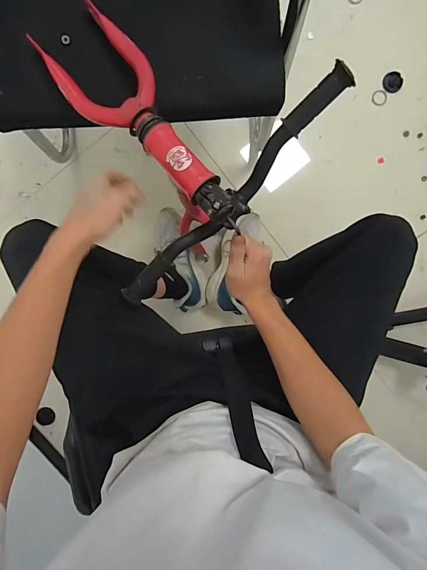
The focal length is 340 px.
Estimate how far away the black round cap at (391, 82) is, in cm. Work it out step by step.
Edge pixels: (392, 71), (392, 94)
True size ~ 6.5 cm
Size in pixels = 94 - 71 = 23 px
Distance = focal length * true size / size in pixels = 340 * 6.5 / 23 = 96.1 cm
